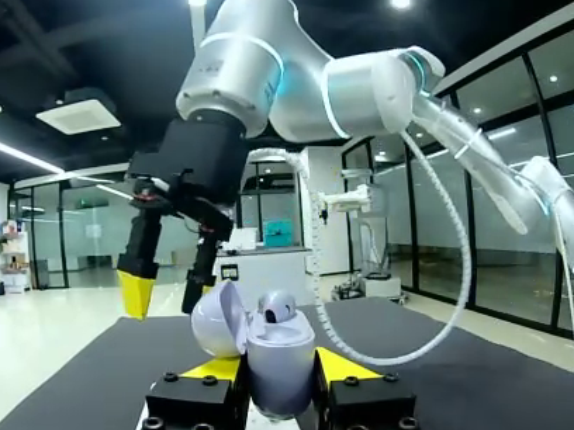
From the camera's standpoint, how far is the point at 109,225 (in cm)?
432.7

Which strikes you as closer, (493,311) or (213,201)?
(213,201)

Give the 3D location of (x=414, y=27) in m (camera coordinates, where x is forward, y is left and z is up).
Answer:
(2.083, -1.115, 1.705)

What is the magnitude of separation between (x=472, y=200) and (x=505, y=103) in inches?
40.91

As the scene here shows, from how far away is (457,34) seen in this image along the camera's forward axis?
204.5 centimetres

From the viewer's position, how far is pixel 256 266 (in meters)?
2.473

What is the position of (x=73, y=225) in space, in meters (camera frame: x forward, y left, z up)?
(4.171, 3.686, -0.101)

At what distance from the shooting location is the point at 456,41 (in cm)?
215.2

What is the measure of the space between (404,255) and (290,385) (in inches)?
151.90

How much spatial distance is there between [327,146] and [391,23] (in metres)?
2.807

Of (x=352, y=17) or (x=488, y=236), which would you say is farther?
(x=488, y=236)

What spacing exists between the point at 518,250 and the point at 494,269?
337mm

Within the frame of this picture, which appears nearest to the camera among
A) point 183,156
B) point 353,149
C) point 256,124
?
point 183,156

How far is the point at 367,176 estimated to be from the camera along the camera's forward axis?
4.130m

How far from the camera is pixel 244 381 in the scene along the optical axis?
0.341ft

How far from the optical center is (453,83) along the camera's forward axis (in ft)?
7.766

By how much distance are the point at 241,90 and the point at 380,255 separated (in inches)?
123.05

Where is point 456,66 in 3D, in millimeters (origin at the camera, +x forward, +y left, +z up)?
(2557, -1823, 1663)

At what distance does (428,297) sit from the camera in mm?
3034

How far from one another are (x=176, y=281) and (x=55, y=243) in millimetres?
2426

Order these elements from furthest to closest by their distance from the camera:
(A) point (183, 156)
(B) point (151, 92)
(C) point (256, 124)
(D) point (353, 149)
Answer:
(D) point (353, 149)
(B) point (151, 92)
(C) point (256, 124)
(A) point (183, 156)

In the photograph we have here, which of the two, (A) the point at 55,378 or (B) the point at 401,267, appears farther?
(B) the point at 401,267

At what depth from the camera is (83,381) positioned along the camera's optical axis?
29.9 centimetres
